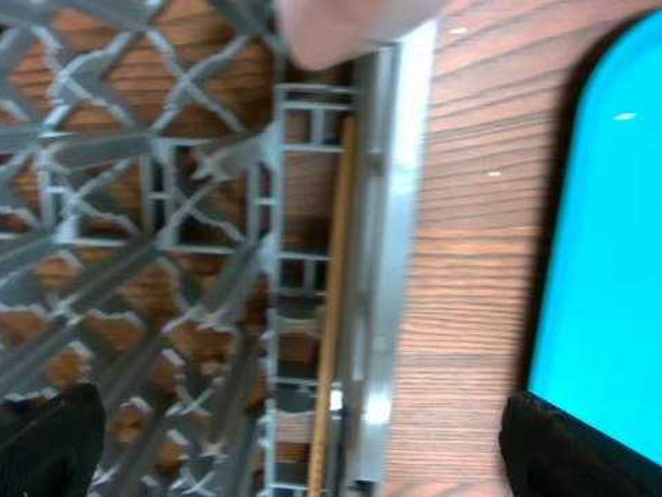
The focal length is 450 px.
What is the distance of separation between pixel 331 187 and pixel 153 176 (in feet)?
0.282

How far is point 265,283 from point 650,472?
0.187 metres

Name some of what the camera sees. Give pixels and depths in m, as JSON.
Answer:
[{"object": "stick", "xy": [337, 262], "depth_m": 0.212}]

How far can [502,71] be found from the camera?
0.213 meters

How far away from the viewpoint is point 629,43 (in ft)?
0.637

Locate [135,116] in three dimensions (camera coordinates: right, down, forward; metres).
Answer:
(-0.094, -0.063, 0.209)

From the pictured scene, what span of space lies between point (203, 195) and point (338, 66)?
3.32 inches

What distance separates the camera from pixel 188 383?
0.229 meters

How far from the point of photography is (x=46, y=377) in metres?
0.247

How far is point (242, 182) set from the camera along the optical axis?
0.219 metres

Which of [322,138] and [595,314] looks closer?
[322,138]

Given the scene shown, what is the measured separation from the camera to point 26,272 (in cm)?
23.1

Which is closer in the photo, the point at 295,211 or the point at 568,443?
the point at 568,443

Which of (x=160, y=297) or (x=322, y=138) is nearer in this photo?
(x=322, y=138)

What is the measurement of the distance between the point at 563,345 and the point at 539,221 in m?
0.073

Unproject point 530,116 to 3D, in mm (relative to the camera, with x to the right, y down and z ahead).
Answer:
(95, -63, 219)

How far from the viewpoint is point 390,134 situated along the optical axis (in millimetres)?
120

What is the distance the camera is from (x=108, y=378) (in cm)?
19.2
